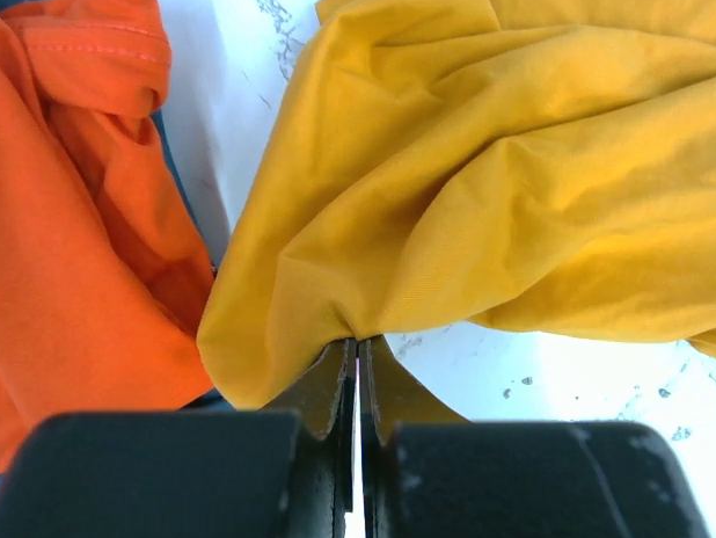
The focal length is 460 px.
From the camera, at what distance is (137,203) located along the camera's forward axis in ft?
0.565

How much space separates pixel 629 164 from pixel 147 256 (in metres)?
0.200

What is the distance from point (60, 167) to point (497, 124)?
16.2cm

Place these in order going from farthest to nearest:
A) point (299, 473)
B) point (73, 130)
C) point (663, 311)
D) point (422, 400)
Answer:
1. point (663, 311)
2. point (73, 130)
3. point (422, 400)
4. point (299, 473)

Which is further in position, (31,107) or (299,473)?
(31,107)

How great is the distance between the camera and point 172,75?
0.220 m

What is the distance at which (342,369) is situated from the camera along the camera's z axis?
0.102 meters

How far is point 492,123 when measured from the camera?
0.180 metres

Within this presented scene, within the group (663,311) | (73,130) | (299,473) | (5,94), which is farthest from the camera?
(663,311)

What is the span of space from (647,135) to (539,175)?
0.049 metres

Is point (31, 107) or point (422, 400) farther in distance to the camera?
point (31, 107)

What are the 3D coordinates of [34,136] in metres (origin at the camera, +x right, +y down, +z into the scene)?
(-0.109, -0.045, 0.153)

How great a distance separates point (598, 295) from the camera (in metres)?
0.198

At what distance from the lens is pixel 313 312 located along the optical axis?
14.9 centimetres

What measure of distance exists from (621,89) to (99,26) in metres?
0.202

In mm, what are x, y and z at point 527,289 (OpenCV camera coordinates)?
(71, 9, 189)

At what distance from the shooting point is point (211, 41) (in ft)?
0.713

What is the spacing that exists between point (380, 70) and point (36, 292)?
16.0 centimetres

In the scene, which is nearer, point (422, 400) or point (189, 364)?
point (422, 400)

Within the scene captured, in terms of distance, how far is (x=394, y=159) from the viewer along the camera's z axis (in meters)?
0.178

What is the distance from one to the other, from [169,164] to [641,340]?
0.235m

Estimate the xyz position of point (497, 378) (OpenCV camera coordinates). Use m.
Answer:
(0.072, 0.057, 0.232)

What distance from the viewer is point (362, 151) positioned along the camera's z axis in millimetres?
194
